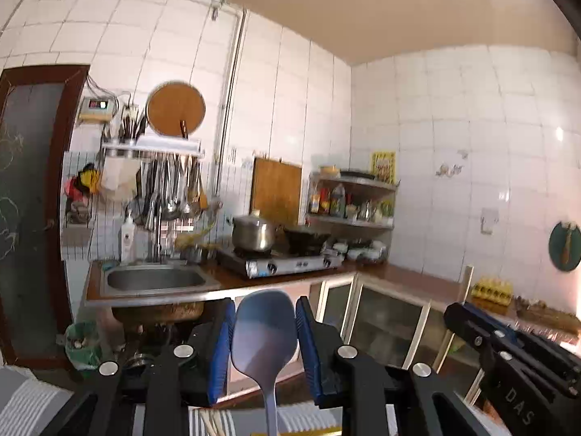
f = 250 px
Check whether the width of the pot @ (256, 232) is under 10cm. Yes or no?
no
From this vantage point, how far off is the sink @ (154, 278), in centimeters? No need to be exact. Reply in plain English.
The sink @ (154, 278) has a depth from the camera of 108cm.
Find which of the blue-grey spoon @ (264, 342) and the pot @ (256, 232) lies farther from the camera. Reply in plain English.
Between the blue-grey spoon @ (264, 342) and the pot @ (256, 232), the object deeper in the scene is the pot.
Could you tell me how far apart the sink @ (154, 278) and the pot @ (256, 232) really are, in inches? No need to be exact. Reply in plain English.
The distance of the sink @ (154, 278) from the pot @ (256, 232) is about 22in.
